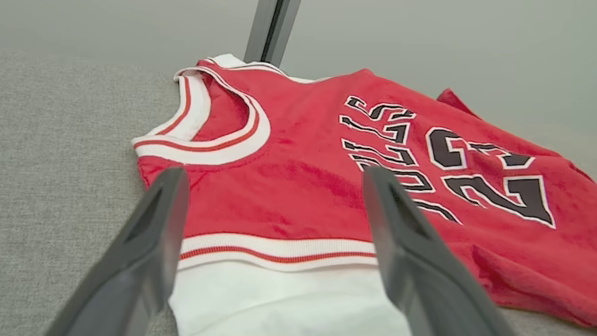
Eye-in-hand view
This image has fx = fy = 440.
Question: Locate the jersey with one point. (Use 'N/A' if it's out of view.)
Answer: [430, 184]

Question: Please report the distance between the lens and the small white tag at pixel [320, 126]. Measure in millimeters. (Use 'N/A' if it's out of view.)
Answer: N/A

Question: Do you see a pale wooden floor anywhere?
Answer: Nope

